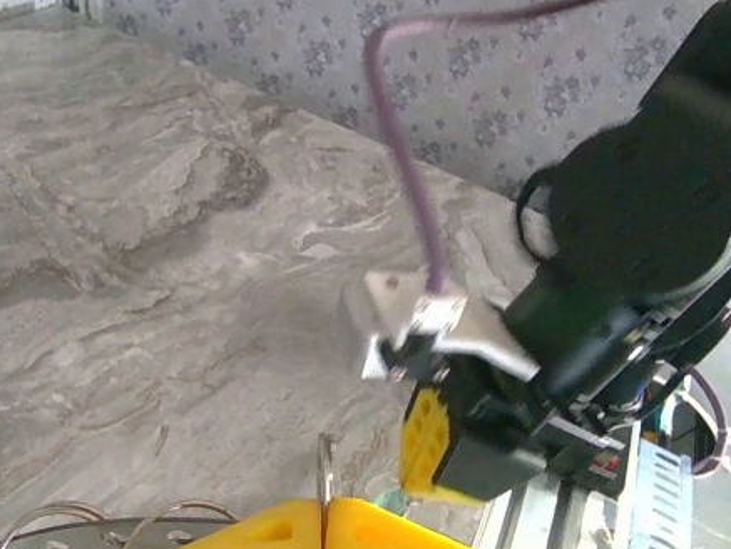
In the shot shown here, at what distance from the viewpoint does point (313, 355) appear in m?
0.48

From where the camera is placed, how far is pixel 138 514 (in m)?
0.35

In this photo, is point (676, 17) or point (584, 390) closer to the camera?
point (584, 390)

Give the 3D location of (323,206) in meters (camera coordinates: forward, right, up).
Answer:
(0.631, -0.041, 0.065)

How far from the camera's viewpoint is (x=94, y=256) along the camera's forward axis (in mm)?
495

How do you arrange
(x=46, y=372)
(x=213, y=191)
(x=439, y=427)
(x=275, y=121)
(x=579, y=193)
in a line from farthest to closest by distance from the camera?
(x=275, y=121), (x=213, y=191), (x=46, y=372), (x=439, y=427), (x=579, y=193)

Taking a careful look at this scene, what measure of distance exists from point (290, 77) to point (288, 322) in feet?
1.52

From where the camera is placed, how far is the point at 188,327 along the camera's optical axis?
468 mm

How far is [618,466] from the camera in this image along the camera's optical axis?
46.6cm

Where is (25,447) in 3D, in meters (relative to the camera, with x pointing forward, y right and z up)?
(0.362, -0.197, -0.101)

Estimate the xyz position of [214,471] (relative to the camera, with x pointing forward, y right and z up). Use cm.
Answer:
(38.5, -9.1, -11.8)

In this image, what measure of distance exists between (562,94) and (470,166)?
136 millimetres

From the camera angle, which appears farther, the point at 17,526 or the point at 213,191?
the point at 213,191

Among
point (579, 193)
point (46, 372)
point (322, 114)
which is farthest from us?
point (322, 114)

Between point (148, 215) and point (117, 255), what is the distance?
61 millimetres

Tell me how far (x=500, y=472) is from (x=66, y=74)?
632 mm

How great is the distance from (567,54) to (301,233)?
0.36 meters

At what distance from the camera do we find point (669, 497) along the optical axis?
1.538ft

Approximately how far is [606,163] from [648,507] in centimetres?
32.3

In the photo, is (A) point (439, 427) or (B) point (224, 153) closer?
(A) point (439, 427)

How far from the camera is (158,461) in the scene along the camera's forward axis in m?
0.38

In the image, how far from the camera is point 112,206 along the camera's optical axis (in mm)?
548

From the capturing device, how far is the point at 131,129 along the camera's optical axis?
64.7 cm
